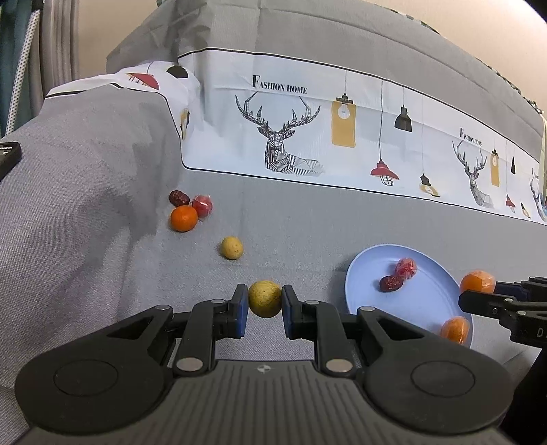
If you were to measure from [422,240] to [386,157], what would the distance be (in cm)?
24.4

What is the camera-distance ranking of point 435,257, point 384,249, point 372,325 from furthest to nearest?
point 435,257 → point 384,249 → point 372,325

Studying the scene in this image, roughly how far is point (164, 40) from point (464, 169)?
0.907 metres

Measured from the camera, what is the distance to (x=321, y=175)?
495 millimetres

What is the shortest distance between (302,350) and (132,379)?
0.685 feet

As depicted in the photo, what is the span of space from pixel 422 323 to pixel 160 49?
2.571ft

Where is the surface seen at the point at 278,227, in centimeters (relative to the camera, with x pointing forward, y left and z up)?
(36.3, -1.7, 0.1)

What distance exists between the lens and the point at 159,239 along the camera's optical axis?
0.312 metres

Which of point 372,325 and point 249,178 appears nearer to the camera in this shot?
point 372,325

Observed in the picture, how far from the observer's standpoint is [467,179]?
57.8 centimetres

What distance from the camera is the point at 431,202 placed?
1.632ft

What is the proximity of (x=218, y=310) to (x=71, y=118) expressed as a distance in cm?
24.8

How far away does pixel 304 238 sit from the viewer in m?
0.356

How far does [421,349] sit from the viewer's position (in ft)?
0.191

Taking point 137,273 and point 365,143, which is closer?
point 137,273

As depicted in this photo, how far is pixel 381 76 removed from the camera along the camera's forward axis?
501 millimetres

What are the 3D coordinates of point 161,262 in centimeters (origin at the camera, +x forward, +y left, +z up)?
(28.7, 12.5, -4.0)

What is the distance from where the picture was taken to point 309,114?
524 millimetres

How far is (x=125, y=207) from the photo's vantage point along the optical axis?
22.9 centimetres

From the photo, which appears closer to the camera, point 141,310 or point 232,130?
point 141,310

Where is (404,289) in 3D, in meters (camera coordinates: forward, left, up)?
(0.302, -0.186, -0.082)

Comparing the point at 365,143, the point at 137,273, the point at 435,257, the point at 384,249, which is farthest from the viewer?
the point at 365,143

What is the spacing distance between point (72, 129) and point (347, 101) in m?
0.546
